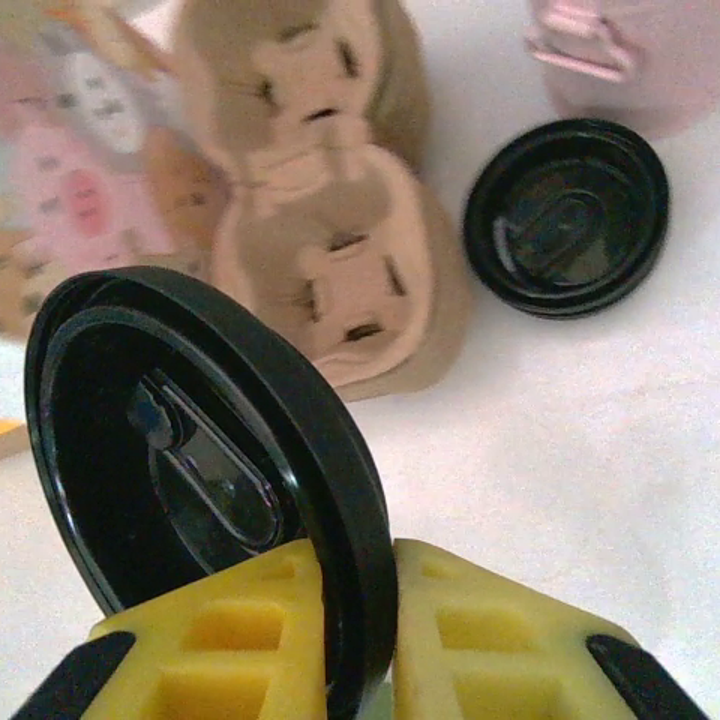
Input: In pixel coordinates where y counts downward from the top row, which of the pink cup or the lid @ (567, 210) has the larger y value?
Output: the lid
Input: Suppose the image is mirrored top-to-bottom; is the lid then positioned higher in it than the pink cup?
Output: yes
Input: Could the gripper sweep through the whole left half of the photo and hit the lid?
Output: no
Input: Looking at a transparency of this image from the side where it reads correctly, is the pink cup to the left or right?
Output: right
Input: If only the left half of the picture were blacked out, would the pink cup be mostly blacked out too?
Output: no
